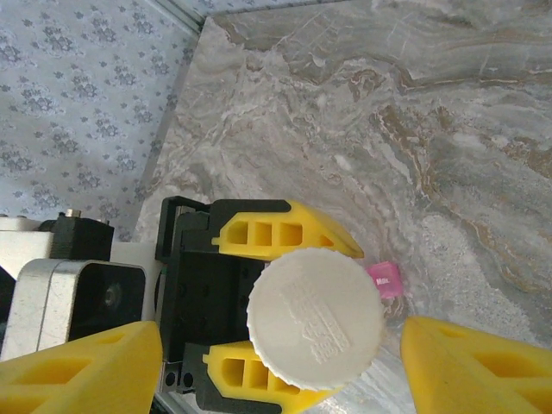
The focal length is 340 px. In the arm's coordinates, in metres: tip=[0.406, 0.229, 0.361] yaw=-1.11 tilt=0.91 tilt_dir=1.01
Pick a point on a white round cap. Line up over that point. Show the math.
White round cap: at (315, 310)
Spot straight below the gripper: (294, 333)
Gap right in the picture ≈ 0.006 m
Gap up in the picture ≈ 0.007 m
Picture right, in the arm's axes = (cos(yaw), sin(yaw)) = (cos(-1.11), sin(-1.11)) = (0.445, -0.896)
Picture up, in the arm's axes = (-sin(yaw), cos(yaw)) = (0.896, 0.445)
Move = gap right × picture right + gap up × picture up = 0.006 × (0.445, -0.896) + 0.007 × (0.896, 0.445) = (0.009, -0.002) m
New position = tip + move = (0.406, 0.229) + (0.009, -0.002) = (0.415, 0.227) m
Distance to move = √(0.009² + (-0.002)²) = 0.009 m
Lined up before moving (within 0.02 m)? 0.009 < 0.02, so yes
